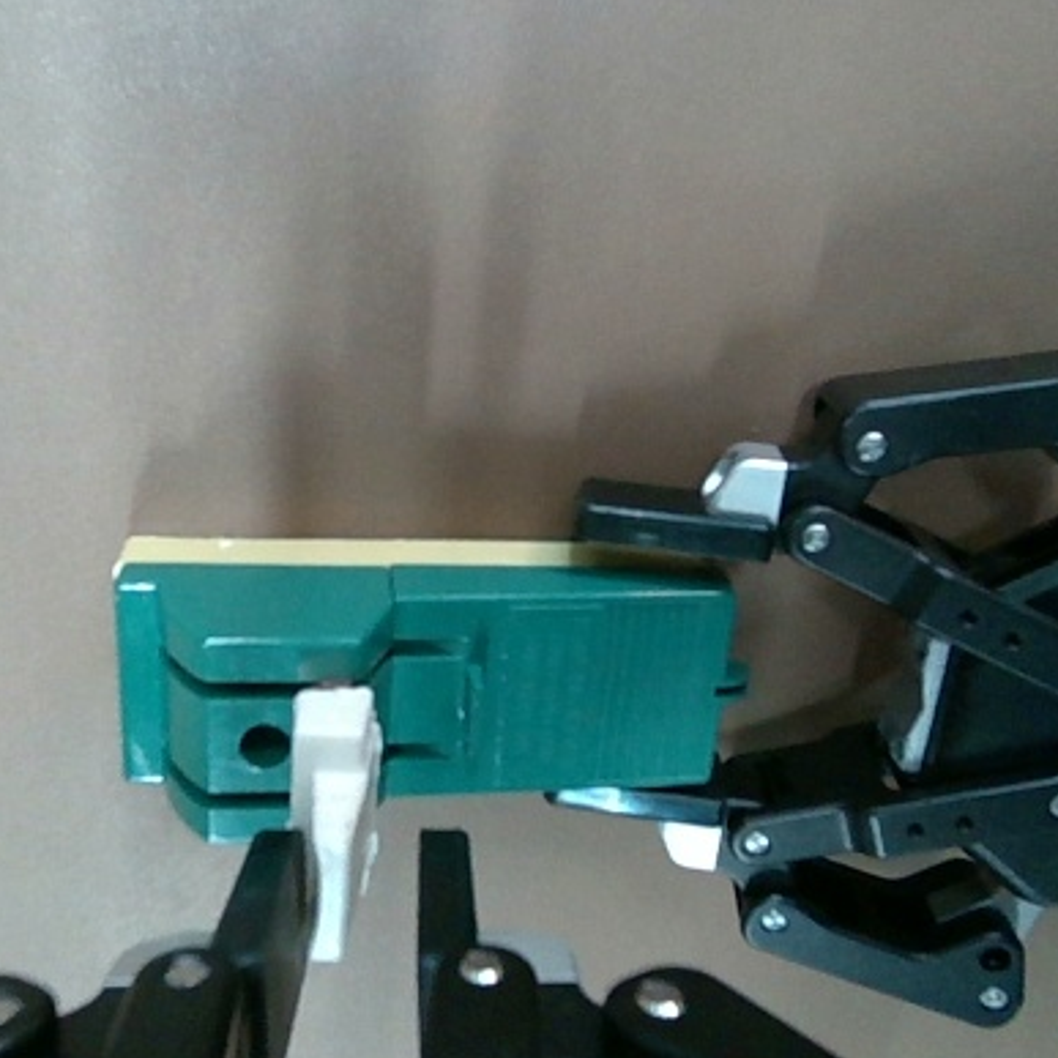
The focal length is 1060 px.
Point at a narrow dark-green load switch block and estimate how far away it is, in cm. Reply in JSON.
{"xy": [526, 665], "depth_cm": 19.9}
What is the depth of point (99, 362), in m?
0.204
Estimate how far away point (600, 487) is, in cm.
21.2
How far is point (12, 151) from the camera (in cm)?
19.0
